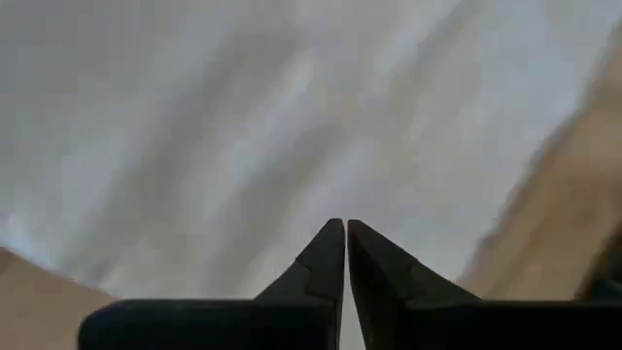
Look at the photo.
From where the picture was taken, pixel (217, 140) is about 12.3 cm away.
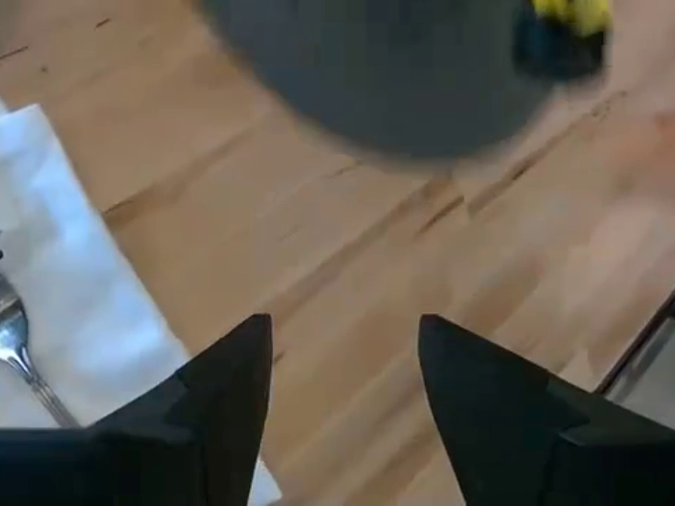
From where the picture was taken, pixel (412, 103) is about 30.9 cm away.
